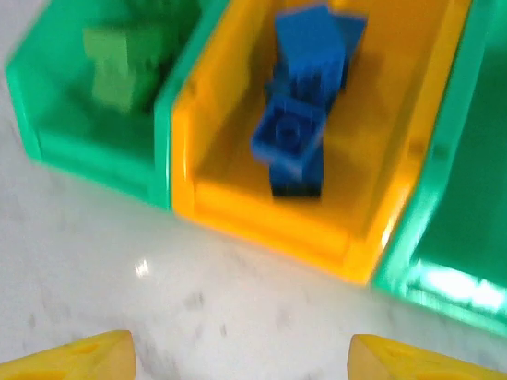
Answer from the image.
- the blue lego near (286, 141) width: 34 millimetres.
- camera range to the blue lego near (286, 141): 197 millimetres.
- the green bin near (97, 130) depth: 284 millimetres.
